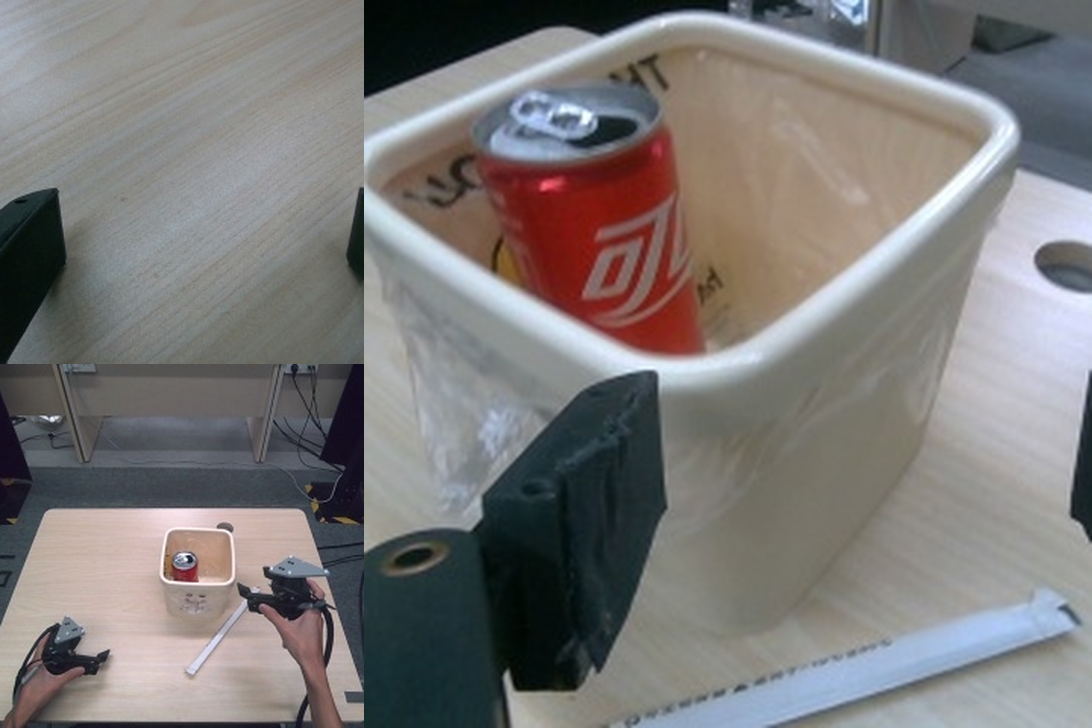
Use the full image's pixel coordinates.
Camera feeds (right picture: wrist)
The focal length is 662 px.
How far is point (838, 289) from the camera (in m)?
0.145
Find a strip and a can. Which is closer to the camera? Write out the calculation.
Strip: at (880, 666), depth ≈ 23.3 cm
Can: at (599, 229), depth ≈ 18.5 cm
Compare the depths: 18.5 < 23.3
Answer: can
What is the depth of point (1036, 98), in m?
1.927
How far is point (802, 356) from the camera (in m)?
0.137
